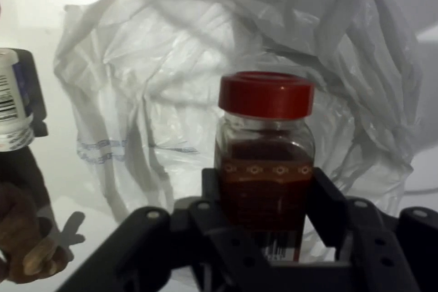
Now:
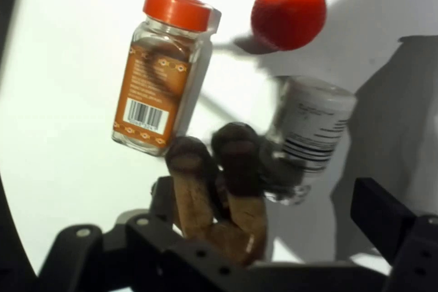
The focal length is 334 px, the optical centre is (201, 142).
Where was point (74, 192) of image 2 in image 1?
out of view
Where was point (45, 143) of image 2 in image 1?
out of view
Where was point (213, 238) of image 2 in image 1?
out of view
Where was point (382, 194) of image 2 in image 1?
on the gripper
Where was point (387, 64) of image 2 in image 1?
[59, 32]
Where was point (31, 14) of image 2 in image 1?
out of view
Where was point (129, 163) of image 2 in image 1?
out of view
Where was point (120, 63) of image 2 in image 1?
out of view
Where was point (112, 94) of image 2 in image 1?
out of view
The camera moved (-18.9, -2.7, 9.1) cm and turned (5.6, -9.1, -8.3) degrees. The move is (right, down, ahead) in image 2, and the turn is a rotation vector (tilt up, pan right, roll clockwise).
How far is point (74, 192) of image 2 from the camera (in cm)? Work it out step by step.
Match in image 1: out of view, so can't triangulate
Depth by eye ≈ 32.9 cm
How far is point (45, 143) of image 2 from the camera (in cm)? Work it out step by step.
Match in image 1: out of view, so can't triangulate
Depth by eye ≈ 31.3 cm
